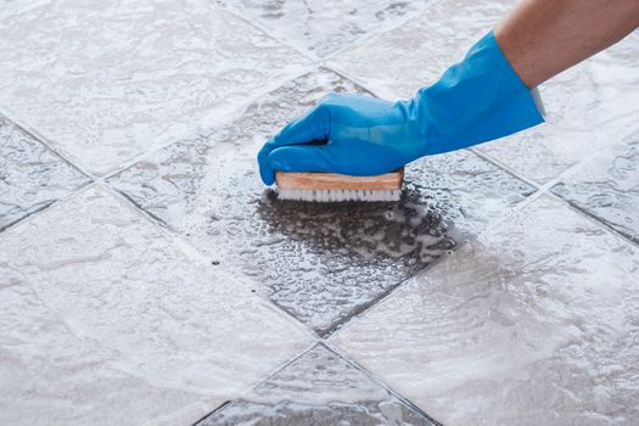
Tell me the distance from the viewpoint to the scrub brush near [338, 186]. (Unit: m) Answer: The photo places the scrub brush near [338, 186] at a depth of 1.52 meters.
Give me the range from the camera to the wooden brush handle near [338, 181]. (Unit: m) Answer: Measured from the camera, the wooden brush handle near [338, 181] is 1.52 meters away.
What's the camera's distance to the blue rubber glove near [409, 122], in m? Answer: The scene depth at the blue rubber glove near [409, 122] is 1.50 meters.
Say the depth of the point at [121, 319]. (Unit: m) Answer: The distance from the camera to the point at [121, 319] comes out to 1.41 meters.
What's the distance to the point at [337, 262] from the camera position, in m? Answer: The point at [337, 262] appears at a camera distance of 1.46 meters.
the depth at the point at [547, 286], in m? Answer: In camera coordinates, the point at [547, 286] has a depth of 1.44 meters.
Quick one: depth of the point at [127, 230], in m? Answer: The distance between the lens and the point at [127, 230] is 1.50 meters.
